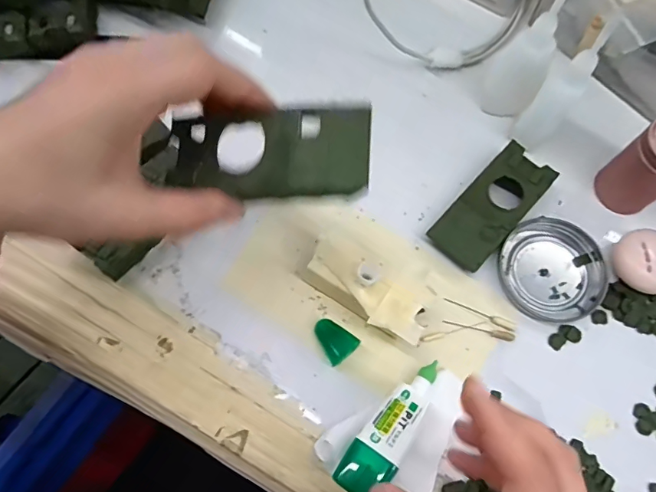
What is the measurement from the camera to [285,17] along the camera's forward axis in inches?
17.19

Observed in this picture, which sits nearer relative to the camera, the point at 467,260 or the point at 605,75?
the point at 467,260

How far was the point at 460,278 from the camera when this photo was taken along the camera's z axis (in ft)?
1.104

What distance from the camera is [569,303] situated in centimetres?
33.5

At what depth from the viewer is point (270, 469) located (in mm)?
284

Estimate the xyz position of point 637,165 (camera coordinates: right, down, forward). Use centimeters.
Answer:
(22.0, -5.5, 33.5)

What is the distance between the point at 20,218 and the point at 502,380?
0.294 m

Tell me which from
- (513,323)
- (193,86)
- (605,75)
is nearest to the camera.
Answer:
(193,86)

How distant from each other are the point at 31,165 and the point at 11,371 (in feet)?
1.151

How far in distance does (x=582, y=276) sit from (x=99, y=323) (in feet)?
1.153

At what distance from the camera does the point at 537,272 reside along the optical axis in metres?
0.345

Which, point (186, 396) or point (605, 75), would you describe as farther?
point (605, 75)

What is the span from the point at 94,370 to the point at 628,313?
0.383 meters

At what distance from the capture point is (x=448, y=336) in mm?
323

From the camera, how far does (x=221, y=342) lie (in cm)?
31.5

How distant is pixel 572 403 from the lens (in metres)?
0.306

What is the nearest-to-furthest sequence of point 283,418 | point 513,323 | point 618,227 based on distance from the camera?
point 283,418
point 513,323
point 618,227

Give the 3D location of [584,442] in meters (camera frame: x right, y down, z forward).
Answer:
(0.172, 0.133, 0.294)

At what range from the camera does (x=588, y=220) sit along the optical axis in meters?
0.364

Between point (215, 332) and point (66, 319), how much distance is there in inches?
3.89

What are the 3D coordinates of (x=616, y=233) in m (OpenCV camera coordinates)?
(0.224, -0.008, 0.358)

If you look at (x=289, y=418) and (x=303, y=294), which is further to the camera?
(x=303, y=294)

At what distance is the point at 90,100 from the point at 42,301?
7.16 inches
